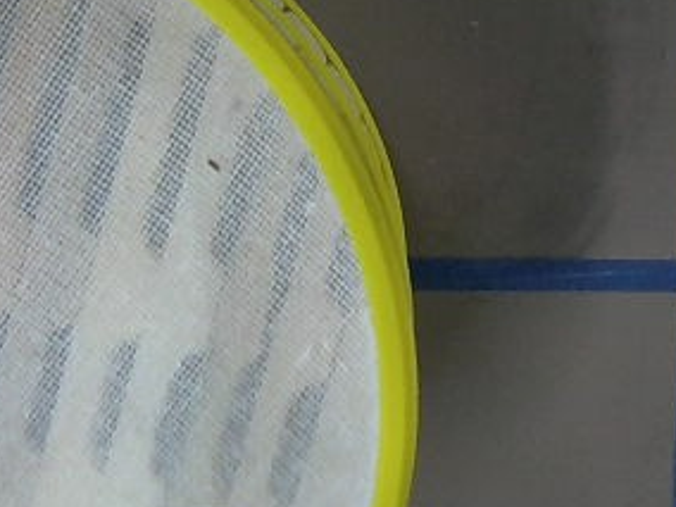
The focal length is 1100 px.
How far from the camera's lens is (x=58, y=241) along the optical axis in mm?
244

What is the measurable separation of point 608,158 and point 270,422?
0.135 meters

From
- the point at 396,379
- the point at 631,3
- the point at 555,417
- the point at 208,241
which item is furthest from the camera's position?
the point at 555,417

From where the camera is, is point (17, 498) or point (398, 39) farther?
point (398, 39)

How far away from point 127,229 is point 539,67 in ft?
0.443

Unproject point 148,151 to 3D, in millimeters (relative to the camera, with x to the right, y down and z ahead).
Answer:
(-40, -22, 235)

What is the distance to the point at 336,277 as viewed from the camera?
23.6cm

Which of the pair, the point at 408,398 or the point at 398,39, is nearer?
the point at 408,398

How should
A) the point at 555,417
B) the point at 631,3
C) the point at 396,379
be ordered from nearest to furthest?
the point at 396,379 < the point at 631,3 < the point at 555,417

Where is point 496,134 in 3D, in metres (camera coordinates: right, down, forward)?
(0.046, -0.035, 0.319)

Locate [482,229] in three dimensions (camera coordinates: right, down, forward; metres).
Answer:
(0.043, -0.007, 0.326)

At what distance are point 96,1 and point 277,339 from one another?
0.263 feet

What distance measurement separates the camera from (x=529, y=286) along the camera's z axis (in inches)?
12.95

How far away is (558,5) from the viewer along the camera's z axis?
1.016 feet

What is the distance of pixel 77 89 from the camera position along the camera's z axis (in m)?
0.233

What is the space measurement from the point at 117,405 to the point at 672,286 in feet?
0.551

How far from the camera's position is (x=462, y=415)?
339 mm

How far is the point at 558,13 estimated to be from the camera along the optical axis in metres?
0.310

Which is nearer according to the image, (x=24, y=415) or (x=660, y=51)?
(x=24, y=415)

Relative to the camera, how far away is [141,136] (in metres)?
0.235

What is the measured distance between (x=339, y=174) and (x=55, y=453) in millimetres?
101

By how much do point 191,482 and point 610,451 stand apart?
145 mm

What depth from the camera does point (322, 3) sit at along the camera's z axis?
0.313 metres
